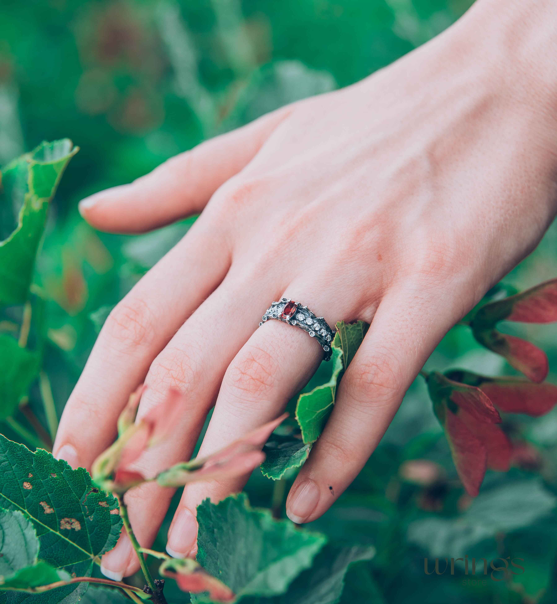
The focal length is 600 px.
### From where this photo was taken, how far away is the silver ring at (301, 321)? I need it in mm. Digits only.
162

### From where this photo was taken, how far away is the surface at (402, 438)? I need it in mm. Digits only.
234

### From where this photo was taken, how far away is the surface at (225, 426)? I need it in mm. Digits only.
156

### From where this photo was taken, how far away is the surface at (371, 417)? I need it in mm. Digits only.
156

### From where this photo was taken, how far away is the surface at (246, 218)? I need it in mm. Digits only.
191

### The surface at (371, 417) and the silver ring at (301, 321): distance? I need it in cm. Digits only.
3.1

